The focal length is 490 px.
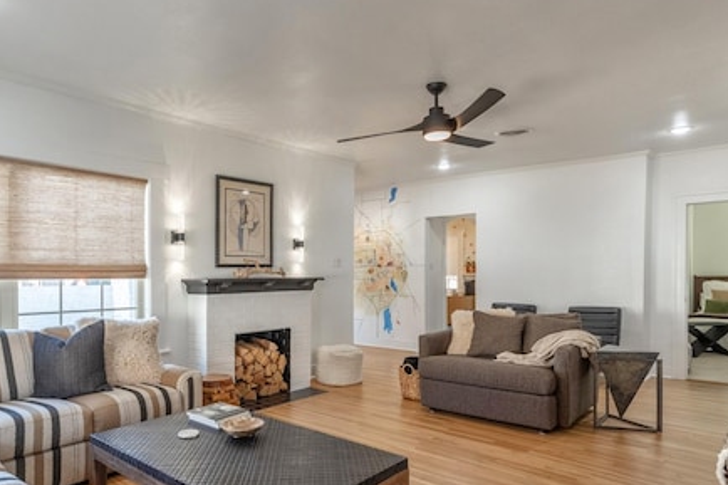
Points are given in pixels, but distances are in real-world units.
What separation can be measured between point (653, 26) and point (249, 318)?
11.9 feet

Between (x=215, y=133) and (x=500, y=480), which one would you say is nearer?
(x=500, y=480)

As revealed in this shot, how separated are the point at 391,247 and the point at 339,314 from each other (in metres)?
2.29

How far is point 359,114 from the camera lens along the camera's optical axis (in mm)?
4329

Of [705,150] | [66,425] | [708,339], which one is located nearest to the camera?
[66,425]

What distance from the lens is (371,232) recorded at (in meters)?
8.26

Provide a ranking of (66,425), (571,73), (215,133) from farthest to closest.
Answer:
(215,133) > (571,73) > (66,425)

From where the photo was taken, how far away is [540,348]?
13.5ft

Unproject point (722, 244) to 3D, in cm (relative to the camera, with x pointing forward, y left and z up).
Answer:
(862, -572, -7)

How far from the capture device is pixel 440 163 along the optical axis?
647cm

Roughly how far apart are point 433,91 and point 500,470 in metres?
2.64

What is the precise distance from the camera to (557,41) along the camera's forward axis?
311 centimetres

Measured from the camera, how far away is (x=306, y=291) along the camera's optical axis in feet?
17.0

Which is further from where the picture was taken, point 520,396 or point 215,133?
point 215,133

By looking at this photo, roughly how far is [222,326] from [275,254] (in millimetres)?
1141

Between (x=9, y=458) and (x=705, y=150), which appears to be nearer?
(x=9, y=458)

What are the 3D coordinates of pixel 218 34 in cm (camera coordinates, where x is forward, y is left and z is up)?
(281, 84, 118)

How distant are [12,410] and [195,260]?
2114 mm

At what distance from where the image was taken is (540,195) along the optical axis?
678 cm

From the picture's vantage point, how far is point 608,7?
2.77 m

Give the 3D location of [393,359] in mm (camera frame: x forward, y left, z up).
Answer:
(6886, -390, -1684)

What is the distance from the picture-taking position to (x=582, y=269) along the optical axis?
6.43 metres

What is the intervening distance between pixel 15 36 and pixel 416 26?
2.30 metres
